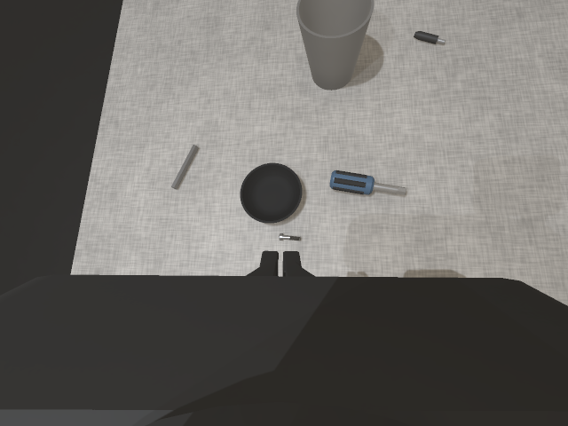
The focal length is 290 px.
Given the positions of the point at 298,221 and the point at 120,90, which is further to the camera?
the point at 120,90

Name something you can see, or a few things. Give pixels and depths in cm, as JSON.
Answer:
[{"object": "cup", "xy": [336, 50], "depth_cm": 34.2}, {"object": "screwdriver", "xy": [360, 184], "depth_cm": 36.4}, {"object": "bowl", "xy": [271, 193], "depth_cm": 40.1}, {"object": "plug", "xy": [428, 37], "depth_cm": 41.7}, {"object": "bolt", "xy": [288, 237], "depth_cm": 37.9}]

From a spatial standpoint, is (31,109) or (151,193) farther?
(31,109)

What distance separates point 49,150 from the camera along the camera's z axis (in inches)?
64.72

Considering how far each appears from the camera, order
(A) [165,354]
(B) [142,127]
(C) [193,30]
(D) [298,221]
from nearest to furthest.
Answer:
(A) [165,354] → (D) [298,221] → (B) [142,127] → (C) [193,30]

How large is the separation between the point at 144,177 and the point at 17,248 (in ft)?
5.33

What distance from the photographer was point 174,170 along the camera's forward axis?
0.43m

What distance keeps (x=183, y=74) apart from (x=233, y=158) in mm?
177

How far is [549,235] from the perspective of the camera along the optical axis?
345mm

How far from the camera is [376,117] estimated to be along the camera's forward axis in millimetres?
409

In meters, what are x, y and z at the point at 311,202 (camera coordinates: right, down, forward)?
(0.037, -0.014, 0.394)

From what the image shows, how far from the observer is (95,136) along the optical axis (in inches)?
63.90

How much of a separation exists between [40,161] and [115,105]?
1.60m

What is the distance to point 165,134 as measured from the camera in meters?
0.45

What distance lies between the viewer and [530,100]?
0.39 metres

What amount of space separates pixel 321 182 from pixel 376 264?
0.13 m

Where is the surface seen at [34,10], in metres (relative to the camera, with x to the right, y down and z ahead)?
(-1.655, -1.344, 1.929)

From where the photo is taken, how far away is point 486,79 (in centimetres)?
40.0
